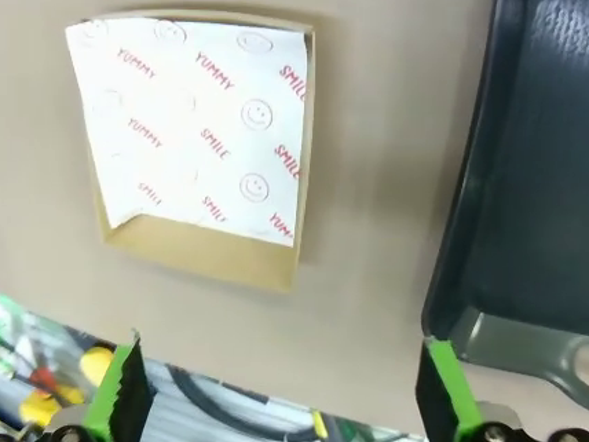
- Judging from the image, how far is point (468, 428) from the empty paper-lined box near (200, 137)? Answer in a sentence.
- The straight-line distance between point (468, 428) and the empty paper-lined box near (200, 137) is 8.7 inches.
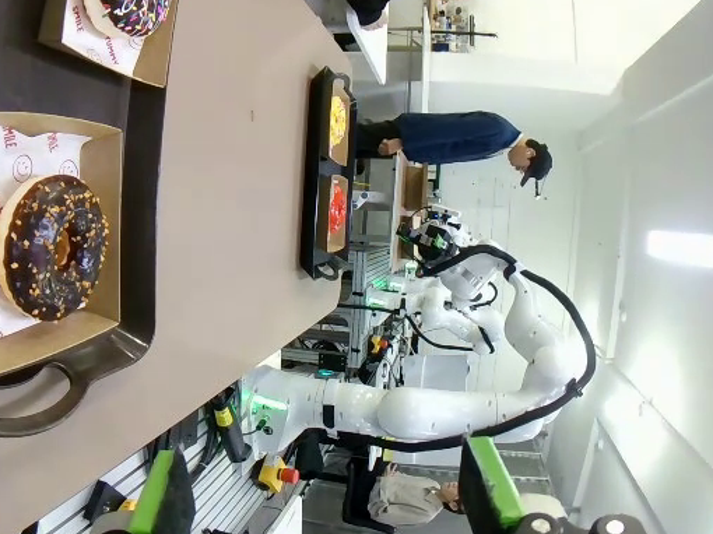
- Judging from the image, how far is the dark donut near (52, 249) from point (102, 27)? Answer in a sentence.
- The straight-line distance between the dark donut near (52, 249) and point (102, 27) is 6.5 inches.
